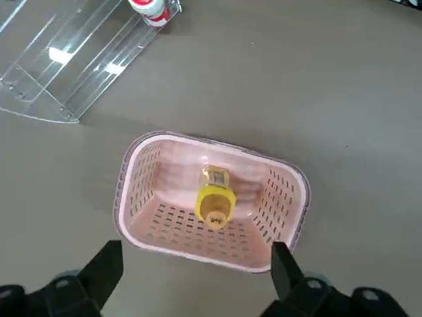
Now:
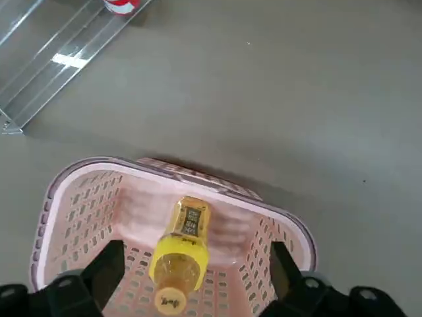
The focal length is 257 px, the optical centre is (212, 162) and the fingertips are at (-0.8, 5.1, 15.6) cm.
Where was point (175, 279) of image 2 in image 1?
[217, 206]
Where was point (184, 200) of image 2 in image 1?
[209, 167]
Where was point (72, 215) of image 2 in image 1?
[135, 176]
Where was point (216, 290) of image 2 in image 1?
[237, 233]
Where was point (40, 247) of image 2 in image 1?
[120, 196]
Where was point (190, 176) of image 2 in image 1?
[219, 142]
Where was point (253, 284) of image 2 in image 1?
[265, 225]
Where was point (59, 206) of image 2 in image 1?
[132, 166]
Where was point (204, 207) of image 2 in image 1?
[224, 171]
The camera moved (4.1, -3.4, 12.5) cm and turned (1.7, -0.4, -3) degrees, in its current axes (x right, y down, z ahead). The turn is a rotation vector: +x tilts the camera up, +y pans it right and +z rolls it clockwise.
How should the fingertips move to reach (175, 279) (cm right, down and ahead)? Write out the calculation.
Same point in image 1: (217, 206)
Lens distortion: small
With the camera's turn undone = (217, 206) rotated by (-1.7, 0.4, 3) degrees = (216, 214)
Disparity in y = 214 - 279 = -65 px
Pixels from centre = 214 - 162 = 52 px
Depth = (focal length * move down - pixels from centre * move ahead) / disparity = (257 * (-3.4) - 52 * 12.5) / (-65) = (-873.8 - 650) / (-65) = -1523.8 / (-65) = 23.4 cm
Right of the camera ≈ -3.4 cm
Down from the camera ≈ 10.8 cm
Offset = (right, down, depth) - fingertips = (-3.4, 10.8, 23.4) - (-0.8, 5.1, 15.6) = (-2.6, 5.7, 7.8) cm
Would the fingertips close on that exact spot? no
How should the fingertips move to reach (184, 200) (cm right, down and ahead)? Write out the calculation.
Same point in image 1: (209, 167)
Lens distortion: small
With the camera's turn undone = (209, 167) rotated by (-1.7, 0.4, 3) degrees = (210, 175)
Disparity in x = 210 - 184 = 26 px
Pixels from centre = 210 - 212 = -2 px
Depth = (focal length * move right - pixels from centre * move ahead) / disparity = (257 * 4.1 - (-2) * 12.5) / 26 = (1053.7 - (-25)) / 26 = 1078.7 / 26 = 41.5 cm
Right of the camera = (x - centre x) * depth / focal length = (184 - 212) * 41.5 / 257 = -4.5 cm
Down from the camera = (y - centre y) * depth / focal length = (200 - 162) * 41.5 / 257 = 6.1 cm
Offset = (right, down, depth) - fingertips = (-4.5, 6.1, 41.5) - (-0.8, 5.1, 15.6) = (-3.7, 1.0, 25.9) cm
Would the fingertips close on that exact spot? no
